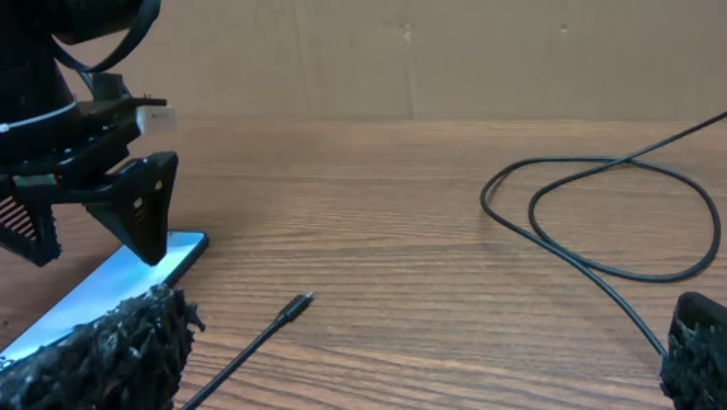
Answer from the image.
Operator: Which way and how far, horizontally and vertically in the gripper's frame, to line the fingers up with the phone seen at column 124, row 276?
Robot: left: 249 mm, then down: 192 mm
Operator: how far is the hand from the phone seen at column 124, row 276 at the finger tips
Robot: 392 mm
